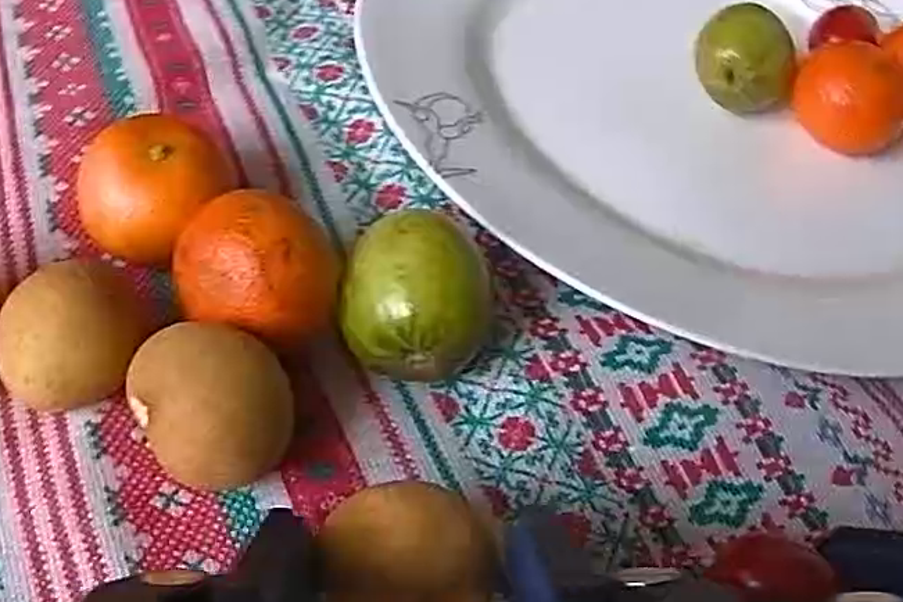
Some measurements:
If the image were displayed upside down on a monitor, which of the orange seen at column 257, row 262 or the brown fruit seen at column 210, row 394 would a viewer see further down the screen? the orange
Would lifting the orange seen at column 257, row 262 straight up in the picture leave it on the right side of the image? no
